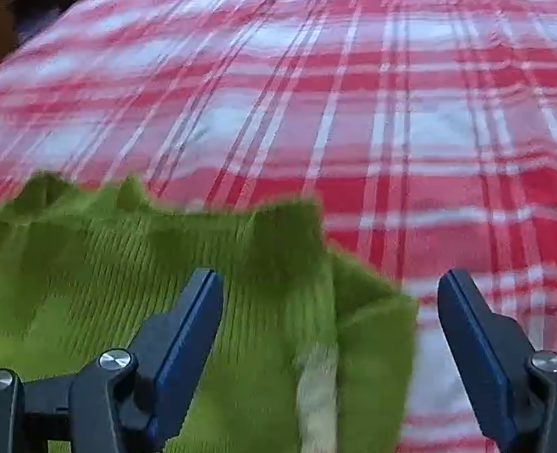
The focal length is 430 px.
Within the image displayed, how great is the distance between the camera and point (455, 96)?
0.934 feet

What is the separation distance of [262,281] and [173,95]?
240 mm

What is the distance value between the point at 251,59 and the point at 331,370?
311 millimetres

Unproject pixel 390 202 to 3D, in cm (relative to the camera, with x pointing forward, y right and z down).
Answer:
(23.2, 6.2, -1.3)

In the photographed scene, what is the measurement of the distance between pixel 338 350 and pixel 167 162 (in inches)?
7.68

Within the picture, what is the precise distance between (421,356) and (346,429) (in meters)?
0.05

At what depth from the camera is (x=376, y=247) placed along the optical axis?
0.702 feet

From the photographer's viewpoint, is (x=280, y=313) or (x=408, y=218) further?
(x=408, y=218)

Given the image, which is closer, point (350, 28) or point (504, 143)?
point (504, 143)

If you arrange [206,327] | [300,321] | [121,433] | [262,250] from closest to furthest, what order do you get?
[121,433]
[206,327]
[300,321]
[262,250]

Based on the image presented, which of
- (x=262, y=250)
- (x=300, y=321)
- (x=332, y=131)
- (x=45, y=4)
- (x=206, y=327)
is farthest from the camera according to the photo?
(x=45, y=4)

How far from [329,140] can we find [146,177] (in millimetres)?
132

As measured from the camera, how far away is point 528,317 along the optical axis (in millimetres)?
165

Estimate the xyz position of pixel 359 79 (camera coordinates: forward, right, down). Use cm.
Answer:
(32.4, 6.5, -11.8)

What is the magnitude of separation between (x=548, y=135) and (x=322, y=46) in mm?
227

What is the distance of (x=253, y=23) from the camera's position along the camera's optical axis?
0.45 metres

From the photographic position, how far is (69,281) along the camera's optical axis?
226mm

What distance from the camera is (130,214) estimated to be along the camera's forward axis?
244 millimetres

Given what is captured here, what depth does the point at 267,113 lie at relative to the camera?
12.27 inches

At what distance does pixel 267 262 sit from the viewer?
19.6 cm

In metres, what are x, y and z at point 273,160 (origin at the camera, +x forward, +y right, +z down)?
(0.276, -0.004, -0.043)

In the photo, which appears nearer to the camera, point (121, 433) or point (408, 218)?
point (121, 433)

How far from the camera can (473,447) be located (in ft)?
0.46
